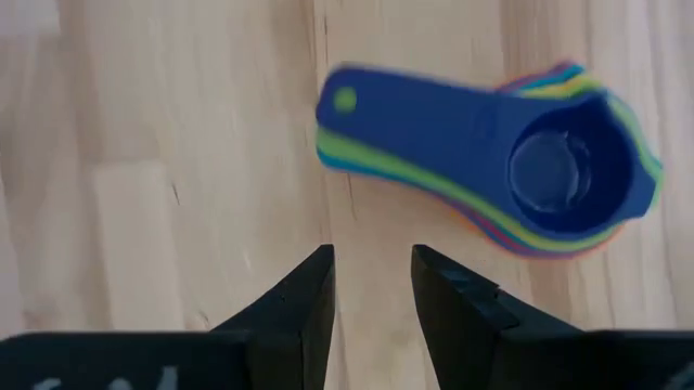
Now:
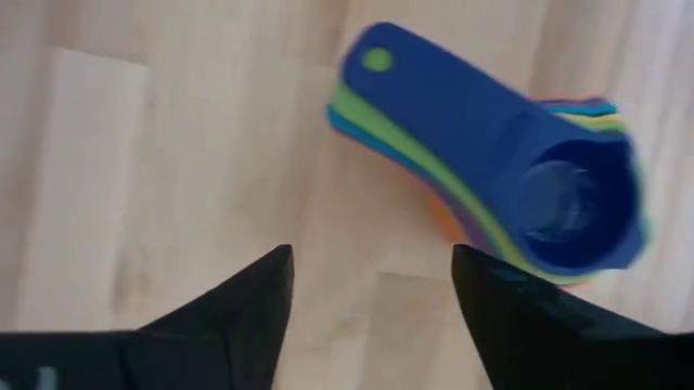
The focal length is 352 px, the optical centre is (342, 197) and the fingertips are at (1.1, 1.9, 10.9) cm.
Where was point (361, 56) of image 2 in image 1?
[330, 102]
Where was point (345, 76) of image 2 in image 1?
[321, 122]
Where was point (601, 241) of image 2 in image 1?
[611, 196]
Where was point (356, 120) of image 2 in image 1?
[342, 155]
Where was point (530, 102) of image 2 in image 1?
[494, 93]
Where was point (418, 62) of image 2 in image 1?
[380, 92]
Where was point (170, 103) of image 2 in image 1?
[189, 182]
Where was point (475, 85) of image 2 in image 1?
[436, 95]
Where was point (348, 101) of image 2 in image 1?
[331, 141]
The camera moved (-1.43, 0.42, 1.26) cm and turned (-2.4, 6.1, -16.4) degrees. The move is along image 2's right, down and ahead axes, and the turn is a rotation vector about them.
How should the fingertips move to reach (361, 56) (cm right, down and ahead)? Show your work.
In image 1: (330, 102)
Lens distortion: small
Corrected for the turn = (330, 102) rotated by (2.4, -6.1, 16.4) degrees = (322, 81)
Disparity in x = 322 − 361 = -39 px
Pixels from centre = 322 − 342 = -20 px
Depth = (focal length × move right − pixels from centre × move ahead) ÷ disparity = (352 × (-1.43) − (-20) × 1.26) ÷ (-39) = (-503.36 − (-25.2)) ÷ (-39) = -478.16 ÷ (-39) = 12.3 cm
Right of the camera = (x − centre x) × depth ÷ focal length = (361 − 342) × 12.3 ÷ 352 = 0.7 cm
Down from the camera = (y − centre y) × depth ÷ focal length = (56 − 197) × 12.3 ÷ 352 = -4.9 cm
Offset = (right, down, depth) − fingertips = (0.7, -4.9, 12.3) − (1.1, 1.9, 10.9) = (-0.4, -6.8, 1.4) cm
Between the fingers? no
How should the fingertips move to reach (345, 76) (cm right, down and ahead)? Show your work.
In image 1: (321, 122)
Lens distortion: small
Corrected for the turn = (321, 122) rotated by (2.4, -6.1, 16.4) degrees = (308, 98)
Disparity in x = 308 − 345 = -37 px
Pixels from centre = 308 − 342 = -34 px
Depth = (focal length × move right − pixels from centre × move ahead) ÷ disparity = (352 × (-1.43) − (-34) × 1.26) ÷ (-37) = (-503.36 − (-42.84)) ÷ (-37) = -460.52 ÷ (-37) = 12.4 cm
Right of the camera = (x − centre x) × depth ÷ focal length = (345 − 342) × 12.4 ÷ 352 = 0.1 cm
Down from the camera = (y − centre y) × depth ÷ focal length = (76 − 197) × 12.4 ÷ 352 = -4.3 cm
Offset = (right, down, depth) − fingertips = (0.1, -4.3, 12.4) − (1.1, 1.9, 10.9) = (-1.0, -6.2, 1.5) cm
Between the fingers? no
